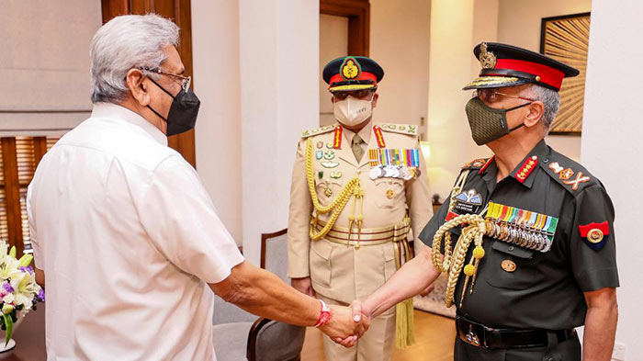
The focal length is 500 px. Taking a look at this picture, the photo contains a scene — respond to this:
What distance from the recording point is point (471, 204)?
1.52 m

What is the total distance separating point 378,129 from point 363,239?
518 millimetres

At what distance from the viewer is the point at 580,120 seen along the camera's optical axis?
17.7 ft

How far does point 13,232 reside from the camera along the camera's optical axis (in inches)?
128

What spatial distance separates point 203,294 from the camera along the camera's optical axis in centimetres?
129

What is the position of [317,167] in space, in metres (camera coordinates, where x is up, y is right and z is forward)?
(0.06, -0.02, 2.30)

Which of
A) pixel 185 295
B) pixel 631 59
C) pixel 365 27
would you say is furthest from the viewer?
pixel 365 27

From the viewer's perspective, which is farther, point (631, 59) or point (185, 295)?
point (631, 59)

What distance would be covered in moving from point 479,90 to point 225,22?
8.83 ft

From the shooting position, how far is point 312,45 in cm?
335

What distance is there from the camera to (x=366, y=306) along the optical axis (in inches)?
72.1

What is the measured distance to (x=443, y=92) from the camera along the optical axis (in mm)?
5879

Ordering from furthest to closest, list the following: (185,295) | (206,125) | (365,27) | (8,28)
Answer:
(365,27), (206,125), (8,28), (185,295)

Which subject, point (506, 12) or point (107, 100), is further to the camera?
point (506, 12)

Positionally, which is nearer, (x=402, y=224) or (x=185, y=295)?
(x=185, y=295)

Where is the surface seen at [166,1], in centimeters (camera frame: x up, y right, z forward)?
(123, -106, 345)

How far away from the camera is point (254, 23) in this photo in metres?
3.30

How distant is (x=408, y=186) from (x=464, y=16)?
4048mm

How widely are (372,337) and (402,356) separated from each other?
957mm

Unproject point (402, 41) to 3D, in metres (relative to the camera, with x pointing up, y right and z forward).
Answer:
(1.72, 1.01, 6.22)

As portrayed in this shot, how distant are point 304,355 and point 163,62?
2276 mm

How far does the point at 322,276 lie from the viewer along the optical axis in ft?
7.39

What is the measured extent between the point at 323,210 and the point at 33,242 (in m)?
1.16
